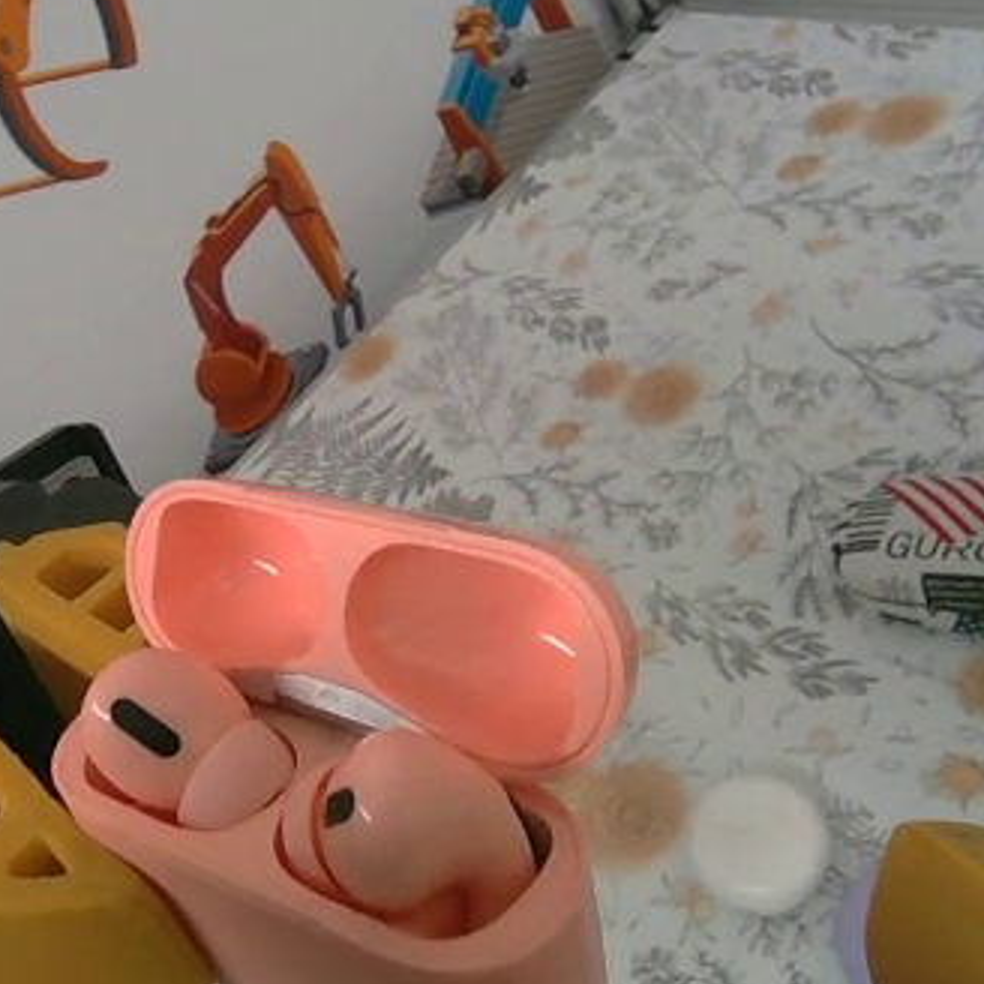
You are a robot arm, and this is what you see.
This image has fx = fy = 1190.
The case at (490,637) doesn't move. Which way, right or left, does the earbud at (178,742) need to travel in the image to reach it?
right
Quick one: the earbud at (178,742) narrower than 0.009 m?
no
